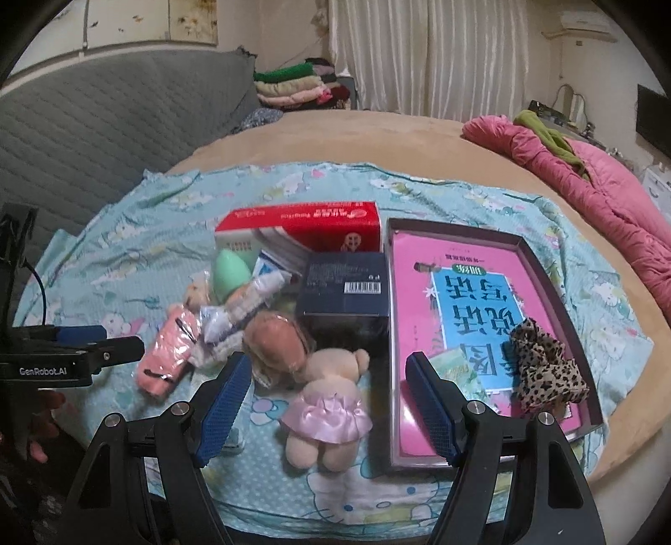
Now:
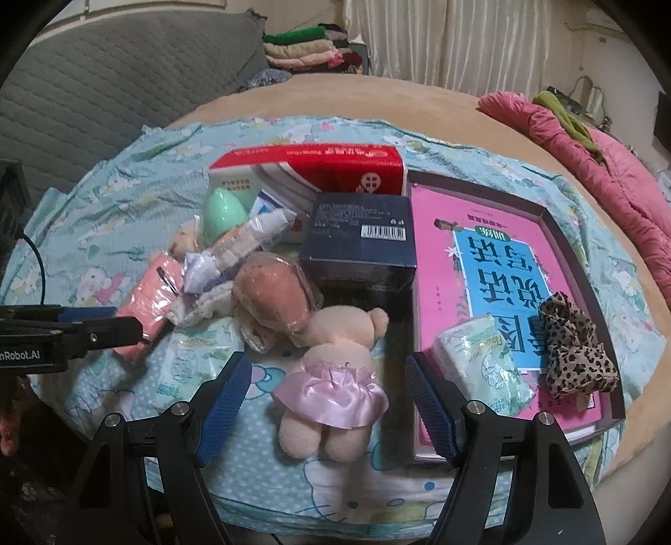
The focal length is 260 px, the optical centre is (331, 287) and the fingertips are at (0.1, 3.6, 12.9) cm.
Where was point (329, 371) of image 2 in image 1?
[322, 400]
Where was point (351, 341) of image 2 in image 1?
[339, 376]
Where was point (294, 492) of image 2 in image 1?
[299, 499]
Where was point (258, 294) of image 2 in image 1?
[264, 342]
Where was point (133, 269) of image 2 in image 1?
[150, 316]
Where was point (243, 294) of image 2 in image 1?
[252, 343]
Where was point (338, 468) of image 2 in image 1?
[333, 477]
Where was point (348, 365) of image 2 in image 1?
[337, 395]
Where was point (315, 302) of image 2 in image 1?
[310, 348]
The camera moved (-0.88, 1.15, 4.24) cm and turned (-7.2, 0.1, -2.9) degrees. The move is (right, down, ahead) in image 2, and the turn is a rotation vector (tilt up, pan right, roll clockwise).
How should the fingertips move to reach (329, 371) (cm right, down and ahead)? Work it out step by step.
Match in image 1: (322, 400)
Lens distortion: small
With the camera's turn undone = (322, 400) rotated by (7.2, -0.1, 2.9) degrees = (317, 362)
Shift in x = 317 - 329 = -12 px
Pixels from centre = 317 - 331 = -14 px
Depth = (focal length × move right - pixels from centre × move ahead) / shift = (260 × (-0.88) - (-14) × 4.24) / (-12) = (-228.8 - (-59.36)) / (-12) = -169.44 / (-12) = 14.1 cm
Right of the camera ≈ -0.1 cm
Down from the camera ≈ 4.8 cm
Offset = (right, down, depth) - fingertips = (-0.1, 4.8, 14.1) - (0.1, 3.6, 12.9) = (-0.2, 1.2, 1.2) cm
Is that point where the fingertips would close? maybe
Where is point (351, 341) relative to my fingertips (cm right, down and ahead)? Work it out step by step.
Match in image 1: (339, 376)
Lens distortion: too large to triangulate
Depth by eye ≈ 15.4 cm
Right of the camera = (x - centre x) × depth / focal length = (351 - 331) × 15.4 / 260 = 1.2 cm
Down from the camera = (y - centre y) × depth / focal length = (341 - 287) × 15.4 / 260 = 3.2 cm
Offset = (right, down, depth) - fingertips = (1.2, 3.2, 15.4) - (0.1, 3.6, 12.9) = (1.1, -0.4, 2.5) cm
Is that point where the fingertips would close? no
